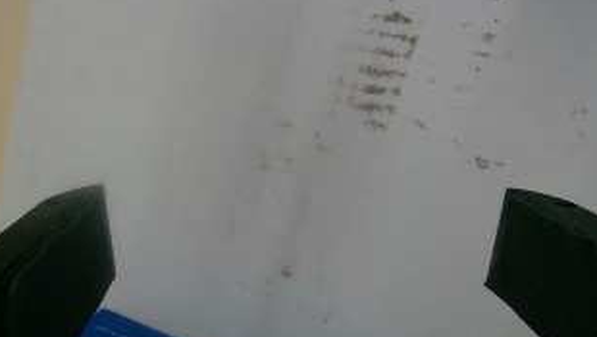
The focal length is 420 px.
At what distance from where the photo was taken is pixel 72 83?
30.2 cm

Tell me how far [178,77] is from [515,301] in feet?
0.841

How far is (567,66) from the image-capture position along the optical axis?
25.8 centimetres

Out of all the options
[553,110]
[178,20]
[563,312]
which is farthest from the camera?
[178,20]

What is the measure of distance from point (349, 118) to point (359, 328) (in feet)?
0.463

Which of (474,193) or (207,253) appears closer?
(474,193)

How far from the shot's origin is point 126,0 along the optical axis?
0.956 ft

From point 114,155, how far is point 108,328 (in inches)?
5.00

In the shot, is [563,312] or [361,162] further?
[361,162]

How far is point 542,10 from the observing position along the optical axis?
0.845 ft

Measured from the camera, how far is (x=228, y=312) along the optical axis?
11.66 inches

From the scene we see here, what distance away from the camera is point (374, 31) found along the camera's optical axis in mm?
270

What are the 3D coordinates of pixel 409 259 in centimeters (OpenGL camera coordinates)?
(7.1, -5.9, -27.6)

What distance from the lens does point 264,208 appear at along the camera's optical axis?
0.941ft

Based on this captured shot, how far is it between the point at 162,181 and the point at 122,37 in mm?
108

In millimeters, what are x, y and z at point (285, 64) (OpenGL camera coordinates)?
(-9, 68, -279)

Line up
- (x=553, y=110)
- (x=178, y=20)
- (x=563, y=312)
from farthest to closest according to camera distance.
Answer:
(x=178, y=20) → (x=553, y=110) → (x=563, y=312)

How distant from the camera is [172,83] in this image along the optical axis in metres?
0.291

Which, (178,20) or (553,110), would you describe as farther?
(178,20)

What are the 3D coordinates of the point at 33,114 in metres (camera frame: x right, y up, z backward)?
(-0.206, 0.042, -0.309)

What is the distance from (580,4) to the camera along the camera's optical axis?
0.837ft

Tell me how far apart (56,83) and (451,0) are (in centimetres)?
27.9

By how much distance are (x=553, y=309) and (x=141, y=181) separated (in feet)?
0.902
